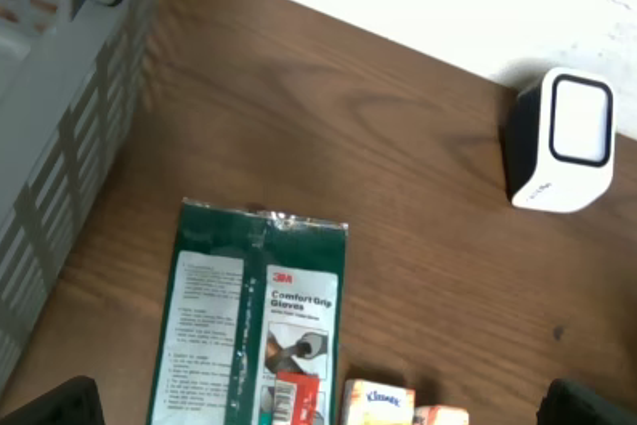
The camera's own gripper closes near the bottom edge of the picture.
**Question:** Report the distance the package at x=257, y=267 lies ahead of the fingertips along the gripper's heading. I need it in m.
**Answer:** 0.292 m

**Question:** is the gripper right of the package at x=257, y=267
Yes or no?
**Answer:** Yes

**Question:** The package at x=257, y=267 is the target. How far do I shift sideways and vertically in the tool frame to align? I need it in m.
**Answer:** 0.048 m to the left / 0.146 m down

